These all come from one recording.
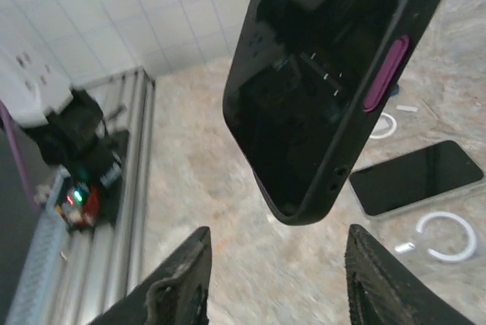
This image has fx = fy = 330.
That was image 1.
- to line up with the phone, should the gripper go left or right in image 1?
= right
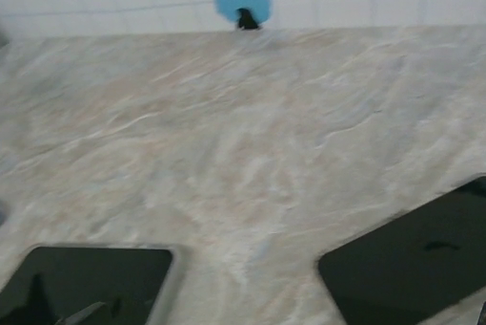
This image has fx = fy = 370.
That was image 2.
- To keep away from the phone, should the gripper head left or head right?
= right
